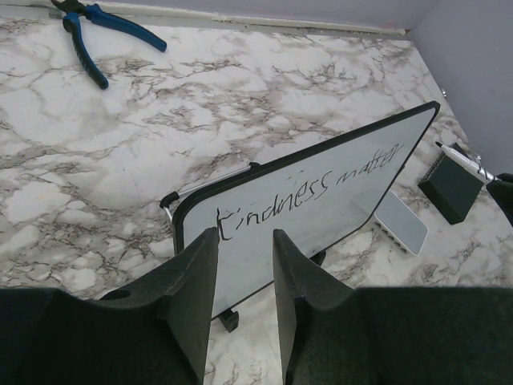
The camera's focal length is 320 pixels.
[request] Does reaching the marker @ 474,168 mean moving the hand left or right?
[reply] right
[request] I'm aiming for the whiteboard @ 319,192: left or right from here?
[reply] right
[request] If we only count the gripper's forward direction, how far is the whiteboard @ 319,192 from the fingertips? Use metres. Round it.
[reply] 0.10 metres
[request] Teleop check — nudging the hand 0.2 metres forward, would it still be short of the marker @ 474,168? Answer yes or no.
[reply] no
